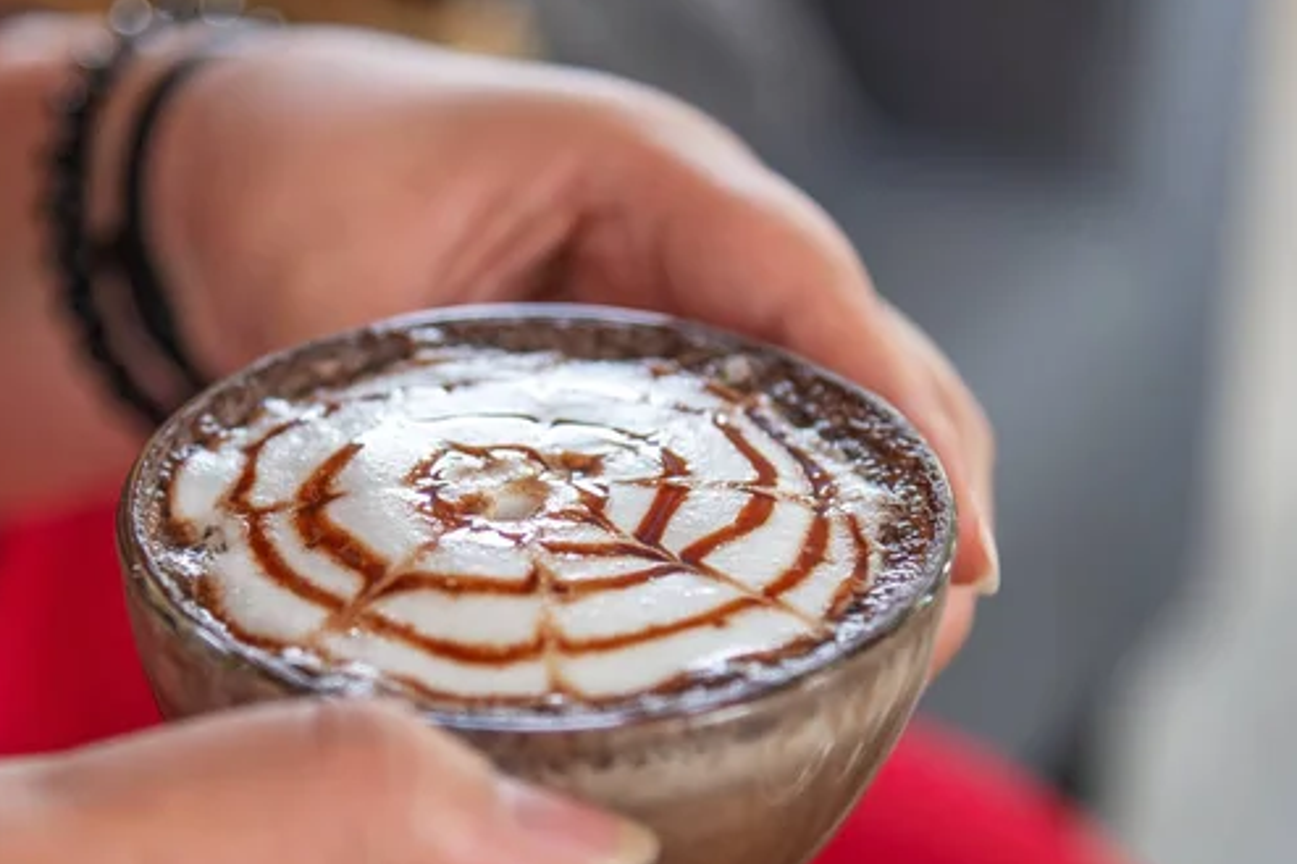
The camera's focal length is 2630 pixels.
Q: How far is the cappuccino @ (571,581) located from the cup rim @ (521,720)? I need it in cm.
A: 2.6
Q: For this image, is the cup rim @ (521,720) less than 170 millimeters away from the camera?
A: no
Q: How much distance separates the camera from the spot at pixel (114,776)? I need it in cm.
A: 25.5
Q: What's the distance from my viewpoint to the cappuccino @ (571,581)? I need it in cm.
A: 27.6
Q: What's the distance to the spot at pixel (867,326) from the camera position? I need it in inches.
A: 13.6
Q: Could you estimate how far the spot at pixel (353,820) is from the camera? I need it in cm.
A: 25.0
